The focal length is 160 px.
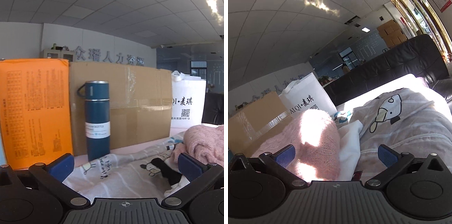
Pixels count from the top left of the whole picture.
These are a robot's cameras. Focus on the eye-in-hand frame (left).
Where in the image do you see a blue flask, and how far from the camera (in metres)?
(97,119), 0.405 metres

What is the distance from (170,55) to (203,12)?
10.648 feet

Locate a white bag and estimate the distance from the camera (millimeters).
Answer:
[188,105], 720 millimeters

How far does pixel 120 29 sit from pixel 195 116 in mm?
4168

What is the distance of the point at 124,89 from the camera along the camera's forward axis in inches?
20.42

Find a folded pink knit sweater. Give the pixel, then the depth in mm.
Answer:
[221,141], 272 mm

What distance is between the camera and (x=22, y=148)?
37.2 centimetres

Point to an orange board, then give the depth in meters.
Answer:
[34, 109], 0.382 meters

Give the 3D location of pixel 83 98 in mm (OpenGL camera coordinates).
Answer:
(-82, 39, -453)

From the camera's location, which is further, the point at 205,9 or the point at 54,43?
the point at 54,43

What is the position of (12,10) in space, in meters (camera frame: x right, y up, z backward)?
(-2.129, 2.089, -2.378)

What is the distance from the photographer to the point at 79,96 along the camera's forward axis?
1.448 feet

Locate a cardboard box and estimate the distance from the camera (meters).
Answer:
(137,105), 0.552 meters

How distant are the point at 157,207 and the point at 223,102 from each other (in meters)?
1.843

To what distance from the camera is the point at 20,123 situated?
365 millimetres

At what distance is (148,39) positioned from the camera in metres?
4.976

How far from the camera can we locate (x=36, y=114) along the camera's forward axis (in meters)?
0.387

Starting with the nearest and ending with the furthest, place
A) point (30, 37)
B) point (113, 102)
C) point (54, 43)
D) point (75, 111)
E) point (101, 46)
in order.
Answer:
point (75, 111)
point (113, 102)
point (30, 37)
point (54, 43)
point (101, 46)

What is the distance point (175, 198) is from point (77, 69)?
43.4 cm

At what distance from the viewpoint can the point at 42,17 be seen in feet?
9.957

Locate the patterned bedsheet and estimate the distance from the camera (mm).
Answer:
[126,171], 328 mm

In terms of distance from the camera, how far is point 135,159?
40.6cm

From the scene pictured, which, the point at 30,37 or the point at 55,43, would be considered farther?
the point at 55,43
